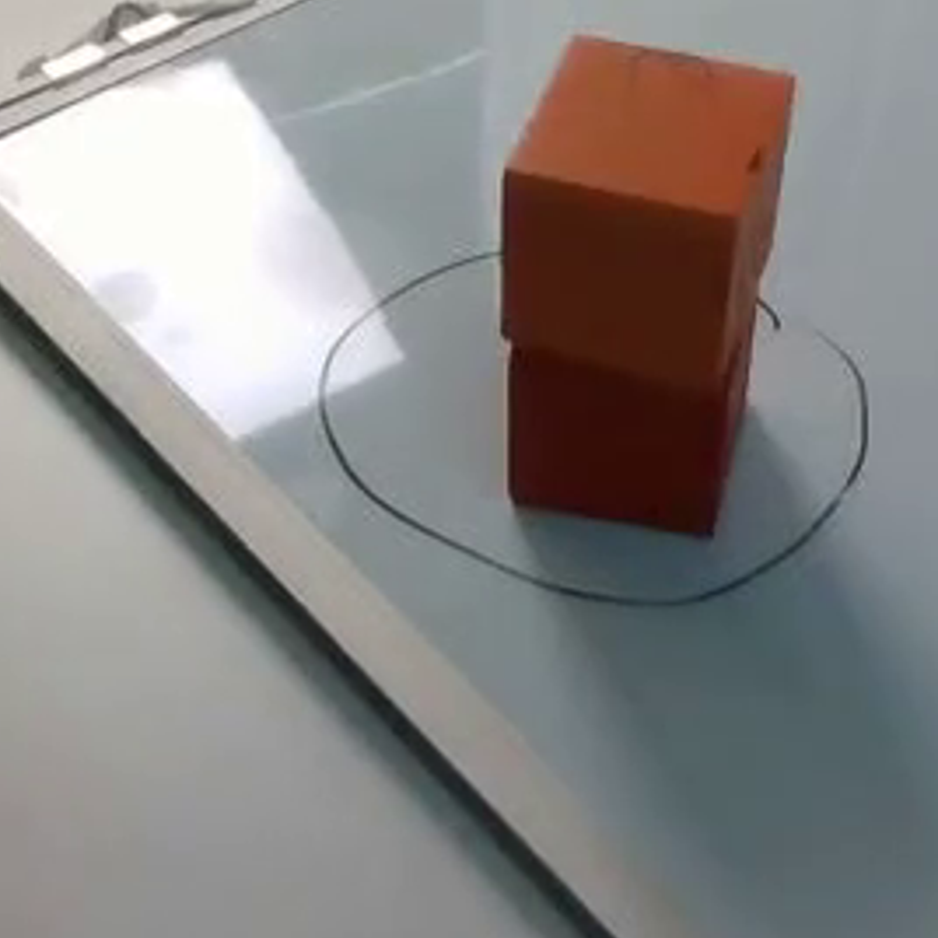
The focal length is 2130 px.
I'm curious how wide the orange foam cube located at (649, 166) is. Tell me briefly.
=> The orange foam cube located at (649, 166): about 2.3 in.
